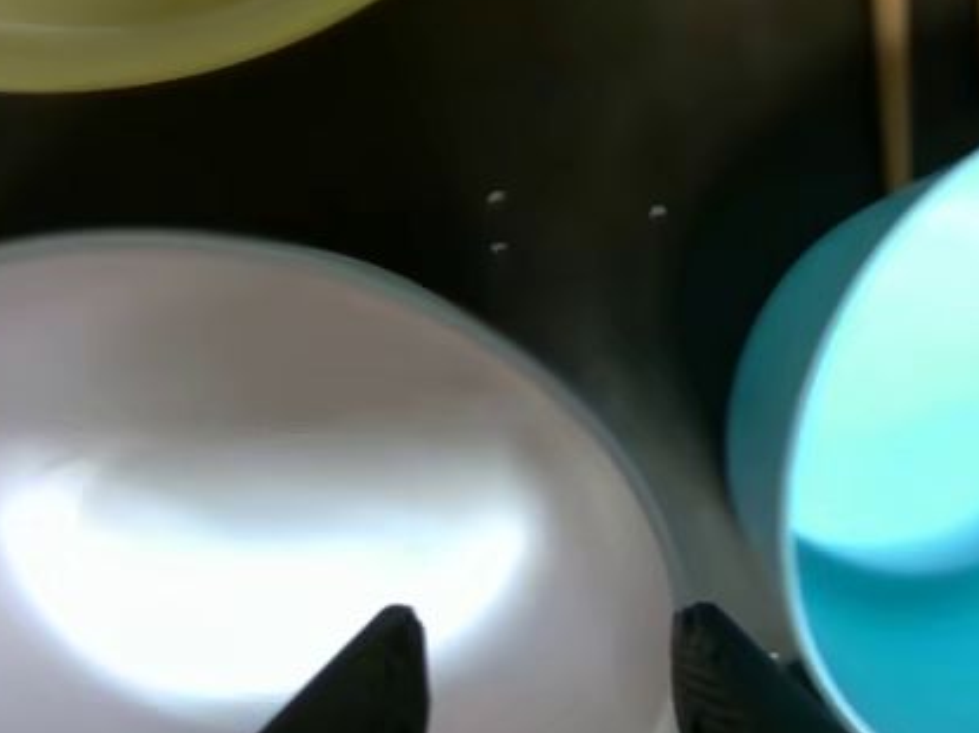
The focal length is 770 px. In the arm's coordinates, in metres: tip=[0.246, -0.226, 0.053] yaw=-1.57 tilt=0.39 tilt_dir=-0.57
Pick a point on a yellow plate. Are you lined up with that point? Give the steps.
Yellow plate: at (24, 20)
Spot straight below the gripper: (474, 511)
Offset right in the image ~ -0.071 m
Offset up in the image ~ 0.085 m
Image right, in the arm's axes = (cos(yaw), sin(yaw)) = (cos(-1.57), sin(-1.57)) = (0.001, -1.000)
Image up, in the arm's axes = (-sin(yaw), cos(yaw)) = (1.000, 0.001)
Move = offset right * image right + offset up * image up = -0.071 * (0.001, -1.000) + 0.085 * (1.000, 0.001) = (0.085, 0.071) m
Target = tip + move = (0.246, -0.226) + (0.085, 0.071) = (0.331, -0.155) m
Length of the move = sqrt(0.085**2 + 0.071**2) = 0.111 m
Lined up (within 0.02 m)? 0.111 >= 0.02, so no
